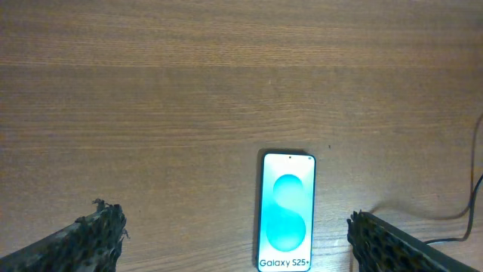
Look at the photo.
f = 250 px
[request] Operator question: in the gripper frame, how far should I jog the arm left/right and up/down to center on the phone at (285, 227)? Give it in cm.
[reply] 5.9 cm right, then 18.0 cm down
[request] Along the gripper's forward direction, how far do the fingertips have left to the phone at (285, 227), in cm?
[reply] about 17.0 cm
